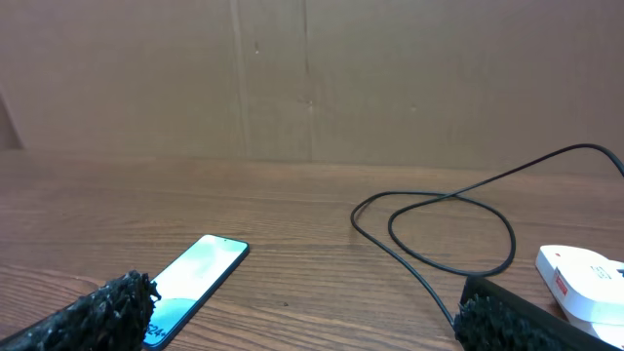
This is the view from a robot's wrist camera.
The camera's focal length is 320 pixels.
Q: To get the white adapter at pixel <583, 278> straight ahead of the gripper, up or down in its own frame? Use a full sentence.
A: In the tool frame, pointing straight at the white adapter at pixel <583, 278> requires the gripper to move down.
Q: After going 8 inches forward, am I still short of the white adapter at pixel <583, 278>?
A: no
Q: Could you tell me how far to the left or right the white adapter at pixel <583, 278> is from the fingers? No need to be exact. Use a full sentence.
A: The arm's lateral step to align the jaws with the white adapter at pixel <583, 278> is 0.23 metres to the right.
